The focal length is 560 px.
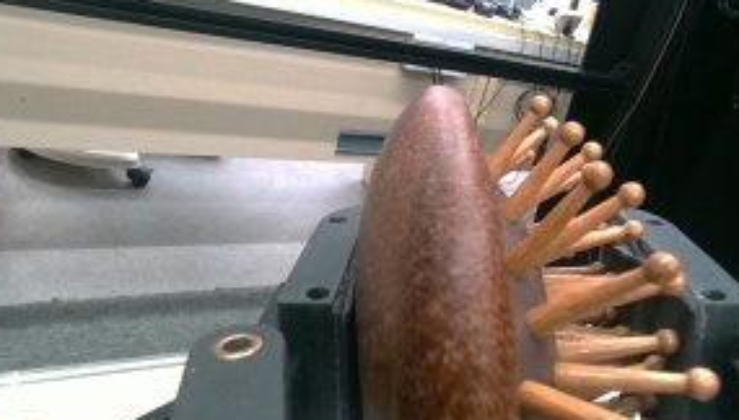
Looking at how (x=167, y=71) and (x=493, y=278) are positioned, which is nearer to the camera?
(x=493, y=278)

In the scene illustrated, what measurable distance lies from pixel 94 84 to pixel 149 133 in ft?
0.47

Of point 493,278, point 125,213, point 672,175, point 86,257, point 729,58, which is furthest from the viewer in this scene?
point 125,213

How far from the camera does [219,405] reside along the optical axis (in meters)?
0.07

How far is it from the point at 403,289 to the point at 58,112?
130.7cm

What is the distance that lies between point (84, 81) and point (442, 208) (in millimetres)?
1276

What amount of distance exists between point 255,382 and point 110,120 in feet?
4.27

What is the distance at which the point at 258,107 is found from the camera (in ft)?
4.34

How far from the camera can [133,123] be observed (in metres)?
1.26

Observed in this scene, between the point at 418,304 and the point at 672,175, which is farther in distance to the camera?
the point at 672,175

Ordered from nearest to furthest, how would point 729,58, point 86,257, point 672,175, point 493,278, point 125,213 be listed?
1. point 493,278
2. point 729,58
3. point 672,175
4. point 86,257
5. point 125,213

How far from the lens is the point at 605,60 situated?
1.21m

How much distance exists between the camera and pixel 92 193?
1719mm

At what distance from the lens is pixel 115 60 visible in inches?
46.58

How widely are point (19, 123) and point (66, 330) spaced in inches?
16.92

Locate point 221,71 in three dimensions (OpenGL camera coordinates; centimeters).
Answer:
(-31.1, 29.7, -125.3)

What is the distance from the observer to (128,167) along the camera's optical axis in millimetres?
1759

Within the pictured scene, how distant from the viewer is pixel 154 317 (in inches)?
52.02

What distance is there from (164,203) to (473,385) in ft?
5.88

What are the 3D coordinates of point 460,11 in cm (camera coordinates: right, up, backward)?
(23.0, 49.6, -139.7)

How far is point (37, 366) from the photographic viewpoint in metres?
1.15

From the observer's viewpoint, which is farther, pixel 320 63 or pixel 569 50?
pixel 569 50

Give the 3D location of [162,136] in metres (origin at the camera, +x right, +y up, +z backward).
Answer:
(-0.449, 0.162, -1.295)
